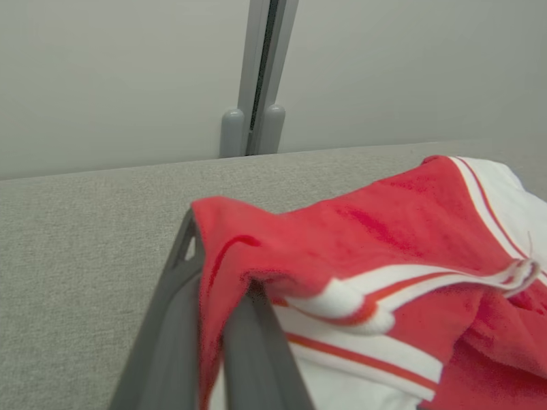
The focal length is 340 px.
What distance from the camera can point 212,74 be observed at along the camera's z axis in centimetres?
49.2

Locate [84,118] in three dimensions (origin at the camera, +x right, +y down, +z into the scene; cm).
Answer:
(-29.0, -13.4, 47.2)

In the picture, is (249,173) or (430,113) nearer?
(249,173)

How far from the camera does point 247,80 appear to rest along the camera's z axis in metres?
0.522

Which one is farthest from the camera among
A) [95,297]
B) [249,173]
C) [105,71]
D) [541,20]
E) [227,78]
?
[541,20]

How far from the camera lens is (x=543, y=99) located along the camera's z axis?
0.757 metres

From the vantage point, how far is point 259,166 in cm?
29.7

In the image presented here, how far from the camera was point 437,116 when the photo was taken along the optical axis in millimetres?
714

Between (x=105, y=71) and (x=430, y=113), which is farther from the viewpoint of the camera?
(x=430, y=113)

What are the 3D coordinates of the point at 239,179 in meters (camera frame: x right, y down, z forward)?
(-0.029, -0.021, 0.280)

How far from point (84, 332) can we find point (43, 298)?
35 mm

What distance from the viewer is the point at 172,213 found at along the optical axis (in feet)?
0.781

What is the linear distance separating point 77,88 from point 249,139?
1.012ft

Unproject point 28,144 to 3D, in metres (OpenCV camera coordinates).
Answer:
(-0.387, -0.096, 0.471)

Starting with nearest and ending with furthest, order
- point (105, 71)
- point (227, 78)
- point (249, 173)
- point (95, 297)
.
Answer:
point (95, 297), point (249, 173), point (105, 71), point (227, 78)

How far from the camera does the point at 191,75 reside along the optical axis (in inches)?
18.97

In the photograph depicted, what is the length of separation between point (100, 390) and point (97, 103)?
0.432 meters

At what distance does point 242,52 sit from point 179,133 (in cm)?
16.9

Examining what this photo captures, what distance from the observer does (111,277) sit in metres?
0.193

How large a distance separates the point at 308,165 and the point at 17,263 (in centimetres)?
23.6

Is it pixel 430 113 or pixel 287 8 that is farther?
pixel 430 113

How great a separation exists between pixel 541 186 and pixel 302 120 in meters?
0.382

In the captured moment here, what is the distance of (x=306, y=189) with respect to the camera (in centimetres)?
27.9
